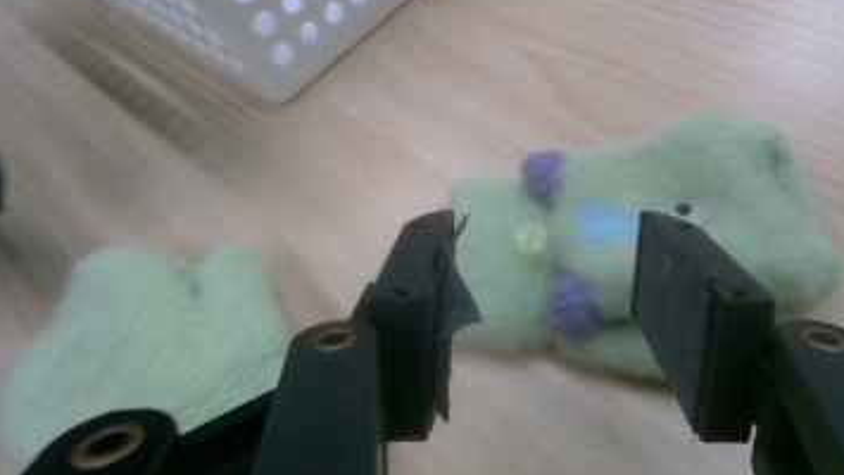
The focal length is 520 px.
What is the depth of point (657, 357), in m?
0.091
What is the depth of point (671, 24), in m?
0.221
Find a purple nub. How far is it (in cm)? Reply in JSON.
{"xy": [574, 302], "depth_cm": 13.9}
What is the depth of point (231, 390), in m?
0.131
